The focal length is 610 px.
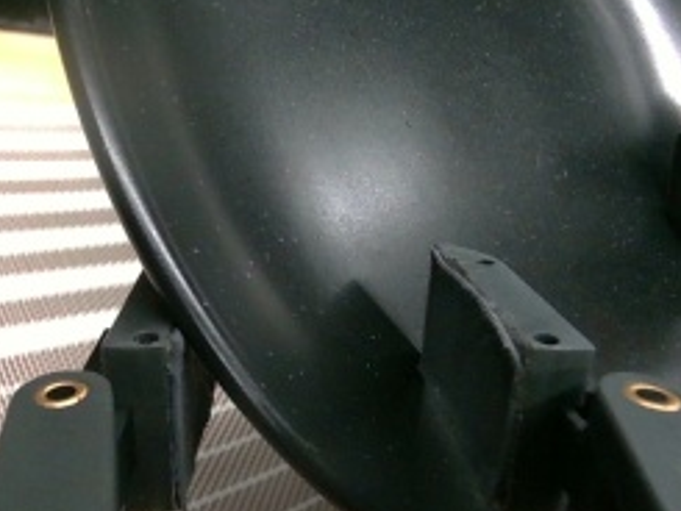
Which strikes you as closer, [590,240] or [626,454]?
[626,454]

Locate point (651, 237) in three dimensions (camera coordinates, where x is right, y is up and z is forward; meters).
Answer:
(0.086, 0.005, 0.181)

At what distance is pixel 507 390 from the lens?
0.248 feet

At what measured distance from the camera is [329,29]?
0.130 meters

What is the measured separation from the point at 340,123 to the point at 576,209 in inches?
3.17

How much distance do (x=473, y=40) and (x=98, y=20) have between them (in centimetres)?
11.5

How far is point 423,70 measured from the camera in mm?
153

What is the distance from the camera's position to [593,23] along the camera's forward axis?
7.86 inches

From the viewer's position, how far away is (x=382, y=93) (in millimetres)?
138

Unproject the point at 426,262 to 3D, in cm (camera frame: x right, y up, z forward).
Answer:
(1.7, -0.1, 12.6)

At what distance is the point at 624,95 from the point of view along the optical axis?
19.8cm

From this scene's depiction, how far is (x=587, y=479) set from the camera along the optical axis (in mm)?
71

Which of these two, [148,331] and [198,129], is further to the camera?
[198,129]

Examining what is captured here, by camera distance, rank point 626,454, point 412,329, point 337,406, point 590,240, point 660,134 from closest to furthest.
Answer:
point 626,454 < point 337,406 < point 412,329 < point 590,240 < point 660,134

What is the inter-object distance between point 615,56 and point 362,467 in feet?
0.554

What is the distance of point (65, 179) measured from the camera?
0.241 m

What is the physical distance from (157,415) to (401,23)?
0.116 meters

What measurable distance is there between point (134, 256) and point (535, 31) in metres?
0.155

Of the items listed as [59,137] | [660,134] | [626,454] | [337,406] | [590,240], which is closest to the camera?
[626,454]

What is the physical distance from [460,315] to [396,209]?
1.67 inches

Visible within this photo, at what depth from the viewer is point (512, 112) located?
6.76 inches

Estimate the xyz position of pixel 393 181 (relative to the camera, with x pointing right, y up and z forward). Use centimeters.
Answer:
(1.1, 1.6, 13.1)

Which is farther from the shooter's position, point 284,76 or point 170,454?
point 284,76
